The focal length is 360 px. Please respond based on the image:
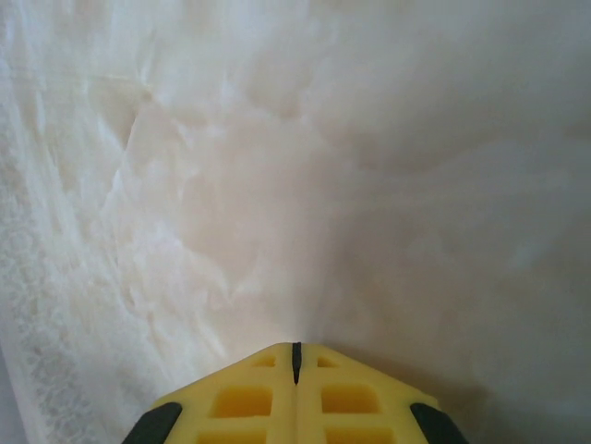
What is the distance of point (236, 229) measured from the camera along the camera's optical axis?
0.109 meters

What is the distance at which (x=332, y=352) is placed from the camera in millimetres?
83

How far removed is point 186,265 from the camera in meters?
0.132

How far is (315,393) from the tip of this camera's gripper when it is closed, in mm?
27

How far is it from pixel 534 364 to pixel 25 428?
0.747 m

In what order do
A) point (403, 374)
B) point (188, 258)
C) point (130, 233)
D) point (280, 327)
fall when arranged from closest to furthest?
point (403, 374) → point (280, 327) → point (188, 258) → point (130, 233)

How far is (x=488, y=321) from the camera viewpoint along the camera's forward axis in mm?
66

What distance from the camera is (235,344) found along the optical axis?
0.122m

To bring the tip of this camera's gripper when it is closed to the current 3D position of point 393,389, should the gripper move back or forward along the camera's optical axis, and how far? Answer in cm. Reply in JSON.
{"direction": "back", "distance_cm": 2.6}

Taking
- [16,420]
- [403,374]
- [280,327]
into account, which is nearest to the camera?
[403,374]

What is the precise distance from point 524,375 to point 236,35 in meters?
0.098

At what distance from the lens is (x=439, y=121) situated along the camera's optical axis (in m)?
0.064

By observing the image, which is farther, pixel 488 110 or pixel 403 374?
pixel 403 374

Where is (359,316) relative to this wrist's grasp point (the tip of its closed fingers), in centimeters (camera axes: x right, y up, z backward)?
(1.4, 1.4, 0.8)

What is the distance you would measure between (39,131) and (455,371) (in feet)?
0.826

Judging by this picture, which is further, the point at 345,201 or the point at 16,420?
the point at 16,420

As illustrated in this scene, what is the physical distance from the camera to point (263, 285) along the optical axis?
106 mm

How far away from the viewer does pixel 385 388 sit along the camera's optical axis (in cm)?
6.8

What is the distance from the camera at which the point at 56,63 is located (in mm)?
176

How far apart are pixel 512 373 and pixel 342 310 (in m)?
0.037

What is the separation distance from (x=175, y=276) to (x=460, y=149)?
112 millimetres

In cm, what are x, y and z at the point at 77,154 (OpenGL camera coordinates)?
(-11.1, 3.6, -18.3)

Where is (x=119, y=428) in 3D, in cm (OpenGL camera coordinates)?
(-11.4, -13.1, -23.2)

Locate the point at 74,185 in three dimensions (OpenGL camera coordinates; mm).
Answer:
(-120, 22, -195)

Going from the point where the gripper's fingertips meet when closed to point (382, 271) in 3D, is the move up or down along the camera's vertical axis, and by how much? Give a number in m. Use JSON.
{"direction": "up", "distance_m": 0.026}

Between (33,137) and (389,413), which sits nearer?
(389,413)

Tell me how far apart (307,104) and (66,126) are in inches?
6.27
